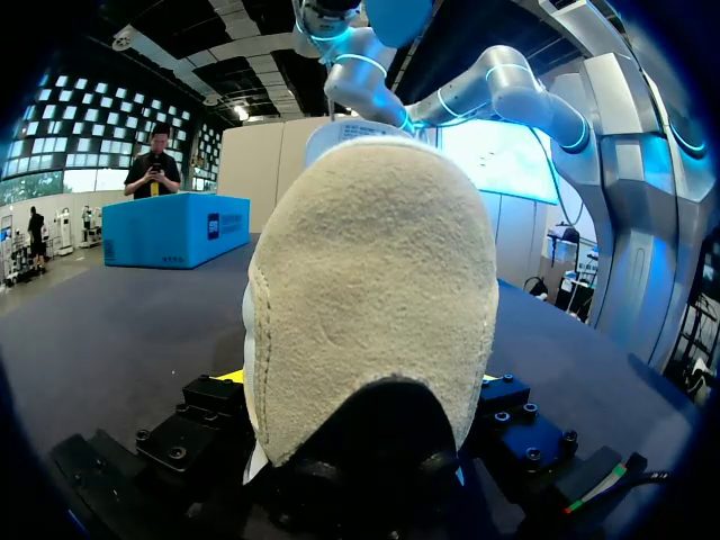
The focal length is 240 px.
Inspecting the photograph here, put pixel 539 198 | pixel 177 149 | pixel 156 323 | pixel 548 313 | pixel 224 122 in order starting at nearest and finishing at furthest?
pixel 156 323 → pixel 548 313 → pixel 539 198 → pixel 177 149 → pixel 224 122

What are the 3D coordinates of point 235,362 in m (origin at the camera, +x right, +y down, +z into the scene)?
(-0.089, 0.064, 0.149)

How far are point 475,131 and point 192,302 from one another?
85.13 inches

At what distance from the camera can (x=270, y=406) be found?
4.9 centimetres

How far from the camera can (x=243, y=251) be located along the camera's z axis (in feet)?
1.798

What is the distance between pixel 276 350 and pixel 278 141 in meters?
2.693

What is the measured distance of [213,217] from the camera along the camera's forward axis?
432 millimetres

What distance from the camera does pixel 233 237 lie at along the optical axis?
1.856 feet

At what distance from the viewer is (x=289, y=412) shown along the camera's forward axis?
0.157 ft

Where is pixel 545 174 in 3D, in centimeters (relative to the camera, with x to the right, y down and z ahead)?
(149.3, -80.3, 133.2)

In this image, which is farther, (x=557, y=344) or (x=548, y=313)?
(x=548, y=313)

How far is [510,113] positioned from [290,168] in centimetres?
228.2

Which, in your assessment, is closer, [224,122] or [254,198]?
[254,198]

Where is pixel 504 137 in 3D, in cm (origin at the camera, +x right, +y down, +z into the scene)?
(120.6, -113.3, 143.9)

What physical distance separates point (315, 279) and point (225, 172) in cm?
293.3

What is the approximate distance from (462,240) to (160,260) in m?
0.500

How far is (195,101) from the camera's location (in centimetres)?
335.9

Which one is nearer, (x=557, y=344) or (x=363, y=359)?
(x=363, y=359)

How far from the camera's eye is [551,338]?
0.679 ft

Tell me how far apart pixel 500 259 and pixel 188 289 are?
8.738 ft

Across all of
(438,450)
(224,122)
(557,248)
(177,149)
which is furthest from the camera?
(224,122)

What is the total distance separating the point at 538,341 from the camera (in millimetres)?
202

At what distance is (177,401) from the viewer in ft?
0.319
